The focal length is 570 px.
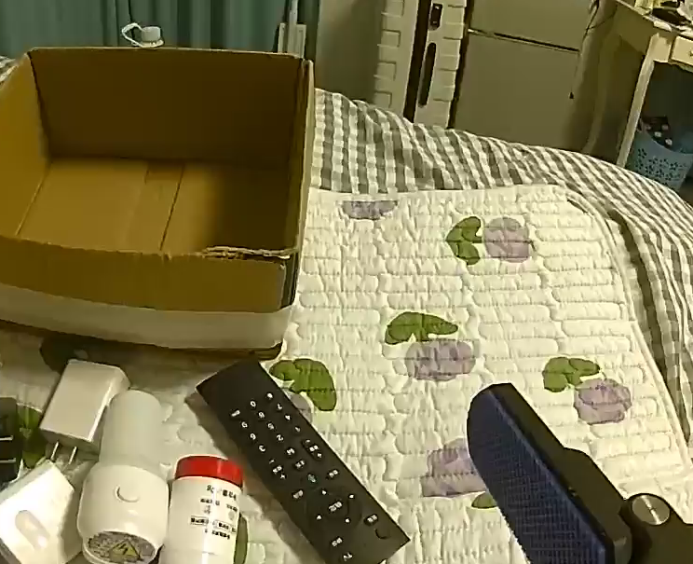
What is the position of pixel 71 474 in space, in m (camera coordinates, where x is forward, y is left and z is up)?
(0.281, 0.147, -0.112)

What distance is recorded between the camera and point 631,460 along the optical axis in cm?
31.5

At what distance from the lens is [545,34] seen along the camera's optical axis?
167.9cm

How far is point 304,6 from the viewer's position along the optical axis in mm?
2073

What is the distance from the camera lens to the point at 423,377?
365 mm

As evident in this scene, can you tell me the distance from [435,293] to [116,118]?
27.8 cm

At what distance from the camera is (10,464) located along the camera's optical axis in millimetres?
252

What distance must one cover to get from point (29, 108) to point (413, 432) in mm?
357

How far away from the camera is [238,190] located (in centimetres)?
44.5

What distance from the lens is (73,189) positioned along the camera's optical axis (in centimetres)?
41.9

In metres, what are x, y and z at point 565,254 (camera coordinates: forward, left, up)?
(0.439, -0.177, 0.017)

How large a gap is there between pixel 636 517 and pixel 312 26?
229.3 cm

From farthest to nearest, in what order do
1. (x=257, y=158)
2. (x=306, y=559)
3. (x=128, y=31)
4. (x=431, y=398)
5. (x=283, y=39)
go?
1. (x=283, y=39)
2. (x=128, y=31)
3. (x=257, y=158)
4. (x=431, y=398)
5. (x=306, y=559)

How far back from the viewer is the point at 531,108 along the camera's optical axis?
183.8cm

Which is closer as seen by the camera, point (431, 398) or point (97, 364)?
point (97, 364)

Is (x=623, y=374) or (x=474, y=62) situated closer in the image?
(x=623, y=374)

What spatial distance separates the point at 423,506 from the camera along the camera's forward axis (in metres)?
0.296

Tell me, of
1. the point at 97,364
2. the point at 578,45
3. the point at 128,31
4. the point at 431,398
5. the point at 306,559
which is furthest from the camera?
the point at 578,45

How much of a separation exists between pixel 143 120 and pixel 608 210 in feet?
1.335

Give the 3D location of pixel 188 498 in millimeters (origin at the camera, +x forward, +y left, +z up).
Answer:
(259, 72, -107)

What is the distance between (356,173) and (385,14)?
1349 mm

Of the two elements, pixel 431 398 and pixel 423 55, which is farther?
pixel 423 55

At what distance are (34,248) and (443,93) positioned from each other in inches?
67.75
